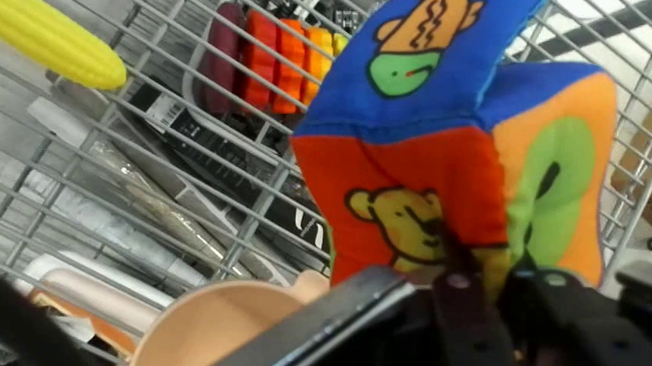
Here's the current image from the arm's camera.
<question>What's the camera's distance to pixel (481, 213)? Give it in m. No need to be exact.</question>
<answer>Around 0.14 m</answer>
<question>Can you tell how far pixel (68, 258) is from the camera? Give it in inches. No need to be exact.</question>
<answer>Around 30 in</answer>
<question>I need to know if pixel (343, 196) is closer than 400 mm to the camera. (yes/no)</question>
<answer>Yes</answer>
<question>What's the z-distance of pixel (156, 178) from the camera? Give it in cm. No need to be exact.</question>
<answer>Around 91 cm</answer>
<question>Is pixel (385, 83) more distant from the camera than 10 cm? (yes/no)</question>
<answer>Yes</answer>
